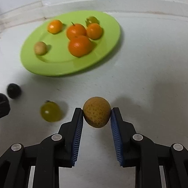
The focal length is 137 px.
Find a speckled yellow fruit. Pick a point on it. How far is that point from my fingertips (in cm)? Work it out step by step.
Where the fingertips would meet: at (97, 112), depth ≈ 12.9 cm
Speckled yellow fruit: at (97, 114), depth ≈ 10.7 cm
Forward = object depth - fingertip depth = 10.7 - 12.9 = -2.2 cm
Right of the fingertips ≈ -0.1 cm
Down from the fingertips ≈ -0.4 cm
Straight-line distance = sqrt(forward^2 + right^2 + down^2) = sqrt((-2.2)^2 + (-0.1)^2 + (-0.4)^2) = 2.2 cm
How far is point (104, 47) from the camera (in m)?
0.23
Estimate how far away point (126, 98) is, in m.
0.18
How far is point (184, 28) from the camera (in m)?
0.27
